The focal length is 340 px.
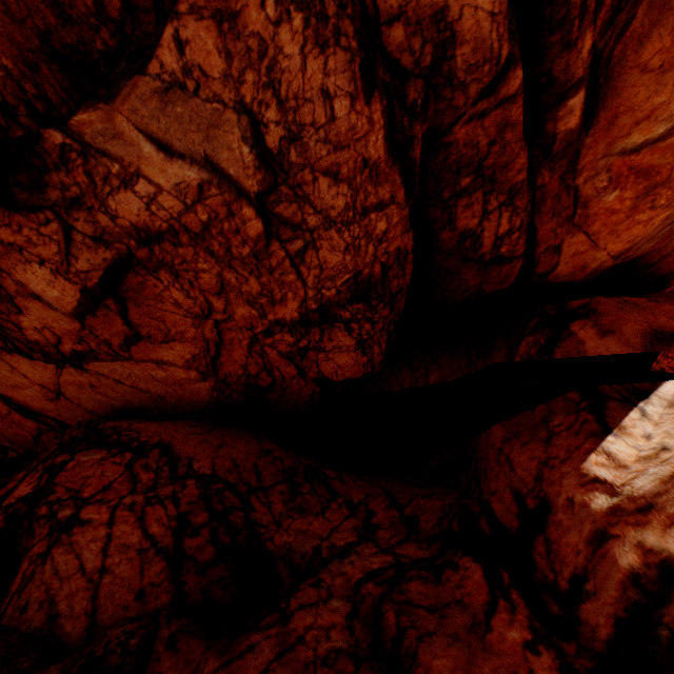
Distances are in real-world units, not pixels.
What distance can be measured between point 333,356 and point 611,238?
5.90m

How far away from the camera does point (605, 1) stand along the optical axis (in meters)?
4.61

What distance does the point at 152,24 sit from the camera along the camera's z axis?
219 inches

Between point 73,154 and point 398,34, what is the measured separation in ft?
17.7

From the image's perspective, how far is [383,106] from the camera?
504cm

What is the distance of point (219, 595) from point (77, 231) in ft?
20.9

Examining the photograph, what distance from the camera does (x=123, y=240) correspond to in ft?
19.8

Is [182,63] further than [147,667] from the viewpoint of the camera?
Yes

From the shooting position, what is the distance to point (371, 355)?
748cm

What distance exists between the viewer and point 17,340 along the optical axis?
7.68 meters

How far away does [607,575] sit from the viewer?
10.4 feet

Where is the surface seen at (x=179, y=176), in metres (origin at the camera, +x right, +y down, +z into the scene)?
(-2.63, -2.68, 5.62)

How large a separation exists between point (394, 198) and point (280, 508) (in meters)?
5.56

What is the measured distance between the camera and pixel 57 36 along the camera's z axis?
17.6 ft

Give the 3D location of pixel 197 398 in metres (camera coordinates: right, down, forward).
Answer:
(-3.39, 1.50, 8.20)

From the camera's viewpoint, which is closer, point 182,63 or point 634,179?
point 182,63

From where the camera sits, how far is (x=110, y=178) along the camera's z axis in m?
5.57

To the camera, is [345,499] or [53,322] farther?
[53,322]

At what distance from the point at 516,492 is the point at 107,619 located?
559 centimetres

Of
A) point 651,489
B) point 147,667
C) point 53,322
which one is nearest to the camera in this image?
point 651,489

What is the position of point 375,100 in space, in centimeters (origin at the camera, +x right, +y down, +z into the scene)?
(57, -350, 499)

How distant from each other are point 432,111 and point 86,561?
8.48 metres

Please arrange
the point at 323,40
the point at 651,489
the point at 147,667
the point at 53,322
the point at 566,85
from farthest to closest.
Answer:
the point at 53,322, the point at 566,85, the point at 323,40, the point at 147,667, the point at 651,489
